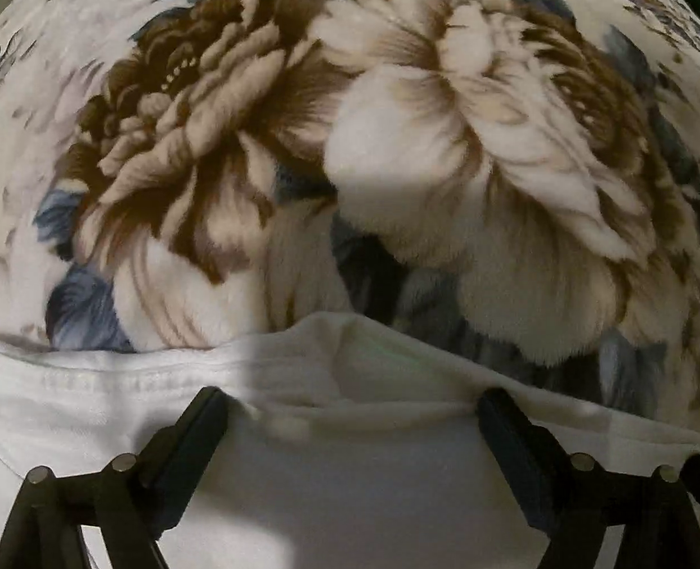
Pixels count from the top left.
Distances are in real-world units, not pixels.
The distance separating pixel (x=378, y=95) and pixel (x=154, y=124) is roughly 0.090 m.
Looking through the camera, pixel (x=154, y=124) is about 0.112 m away.
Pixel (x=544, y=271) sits 0.101 m from the camera.
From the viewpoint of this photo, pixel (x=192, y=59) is 0.116 m away.
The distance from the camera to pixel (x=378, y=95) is 0.110 m.
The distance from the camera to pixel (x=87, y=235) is 0.106 m.
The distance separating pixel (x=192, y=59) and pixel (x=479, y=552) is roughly 0.229 m.
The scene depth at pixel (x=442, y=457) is 0.096 m.
